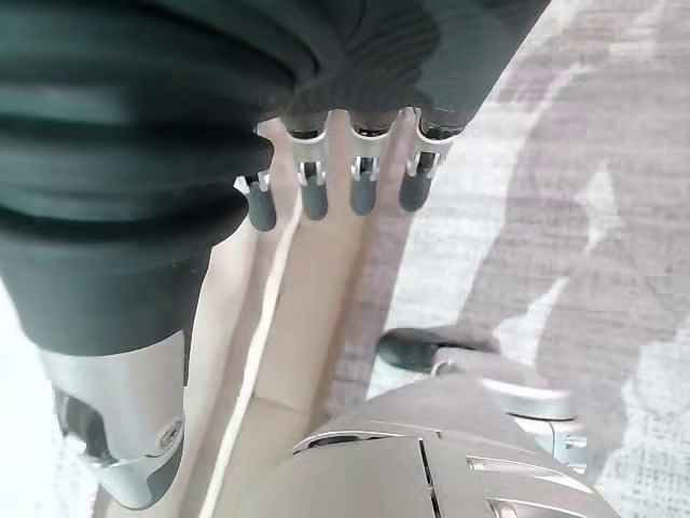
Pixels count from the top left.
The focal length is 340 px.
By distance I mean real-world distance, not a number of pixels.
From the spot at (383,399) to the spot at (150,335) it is 124 mm.
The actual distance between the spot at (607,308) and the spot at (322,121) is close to 650 mm.
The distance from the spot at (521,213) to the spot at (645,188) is 199 mm.
